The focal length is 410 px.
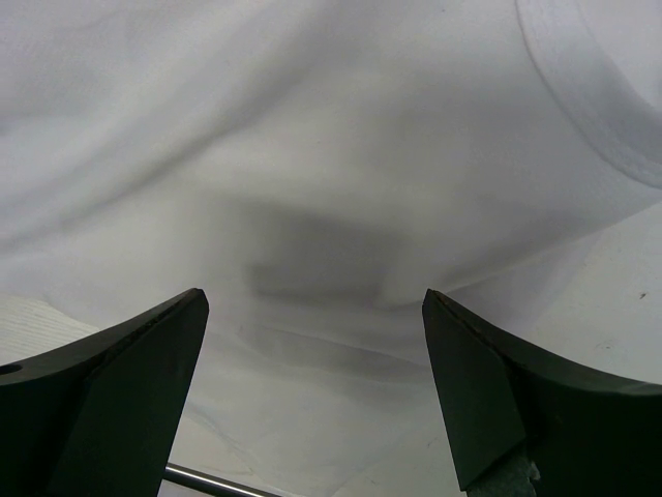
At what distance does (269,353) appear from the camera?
0.204 m

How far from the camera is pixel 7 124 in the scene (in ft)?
0.546

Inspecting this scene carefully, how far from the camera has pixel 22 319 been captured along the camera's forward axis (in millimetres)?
227

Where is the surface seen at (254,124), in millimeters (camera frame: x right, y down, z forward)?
(-28, -48, 148)

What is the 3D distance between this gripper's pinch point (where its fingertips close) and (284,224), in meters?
0.036

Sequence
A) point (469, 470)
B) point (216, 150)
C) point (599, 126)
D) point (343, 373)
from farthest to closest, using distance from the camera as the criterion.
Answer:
point (343, 373), point (216, 150), point (599, 126), point (469, 470)

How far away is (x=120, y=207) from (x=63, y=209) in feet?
0.099

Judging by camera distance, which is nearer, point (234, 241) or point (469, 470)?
point (469, 470)

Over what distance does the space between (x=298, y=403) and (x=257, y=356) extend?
1.46 inches

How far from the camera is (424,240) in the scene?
0.522 feet

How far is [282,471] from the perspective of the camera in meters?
0.254

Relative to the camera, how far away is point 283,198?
16.1cm

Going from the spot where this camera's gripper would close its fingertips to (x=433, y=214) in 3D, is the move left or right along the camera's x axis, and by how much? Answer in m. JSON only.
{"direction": "right", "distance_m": 0.045}

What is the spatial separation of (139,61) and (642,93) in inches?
6.57

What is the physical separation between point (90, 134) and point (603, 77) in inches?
7.26

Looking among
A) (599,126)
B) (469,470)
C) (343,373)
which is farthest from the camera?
(343,373)

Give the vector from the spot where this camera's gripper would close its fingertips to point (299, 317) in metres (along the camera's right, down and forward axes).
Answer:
(-0.009, 0.013, 0.040)

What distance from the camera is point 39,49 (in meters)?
0.148

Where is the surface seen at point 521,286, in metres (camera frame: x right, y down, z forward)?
(0.076, 0.013, 0.161)

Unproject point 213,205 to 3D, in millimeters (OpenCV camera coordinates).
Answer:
(-49, -20, 168)

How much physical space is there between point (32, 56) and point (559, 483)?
205 mm

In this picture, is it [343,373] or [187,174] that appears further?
[343,373]

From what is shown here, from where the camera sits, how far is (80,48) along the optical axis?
0.477 ft

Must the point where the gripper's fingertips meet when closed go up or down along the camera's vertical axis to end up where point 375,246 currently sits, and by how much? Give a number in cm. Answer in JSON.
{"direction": "up", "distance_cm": 2.0}

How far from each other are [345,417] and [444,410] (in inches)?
4.07

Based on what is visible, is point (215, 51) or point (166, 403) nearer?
point (166, 403)

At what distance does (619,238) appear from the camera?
145 millimetres
